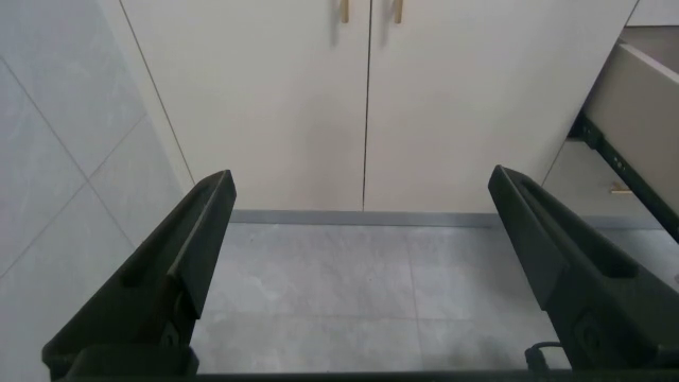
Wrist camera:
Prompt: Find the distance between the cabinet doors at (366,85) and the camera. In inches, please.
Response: Approximately 24.5in.

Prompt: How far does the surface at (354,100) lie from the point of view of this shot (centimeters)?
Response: Approximately 64.6cm.

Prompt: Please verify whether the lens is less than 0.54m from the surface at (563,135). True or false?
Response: False.

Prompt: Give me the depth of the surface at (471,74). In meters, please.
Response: Approximately 0.603m.

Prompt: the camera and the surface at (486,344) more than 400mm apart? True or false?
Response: True.

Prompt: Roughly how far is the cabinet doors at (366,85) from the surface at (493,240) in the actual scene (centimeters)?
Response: Approximately 58.1cm.

